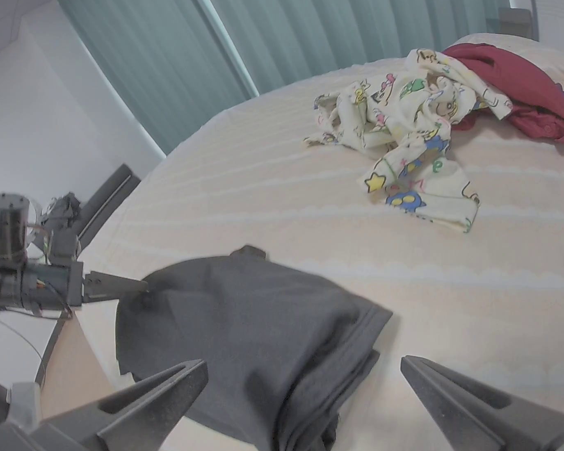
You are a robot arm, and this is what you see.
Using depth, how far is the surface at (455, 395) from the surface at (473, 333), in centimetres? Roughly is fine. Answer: 10
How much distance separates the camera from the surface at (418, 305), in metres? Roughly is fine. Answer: 0.14
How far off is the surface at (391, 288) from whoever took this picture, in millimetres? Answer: 158
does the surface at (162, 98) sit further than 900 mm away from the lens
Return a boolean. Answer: true
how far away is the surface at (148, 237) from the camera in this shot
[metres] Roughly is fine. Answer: 0.48
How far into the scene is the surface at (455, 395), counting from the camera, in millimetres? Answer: 41
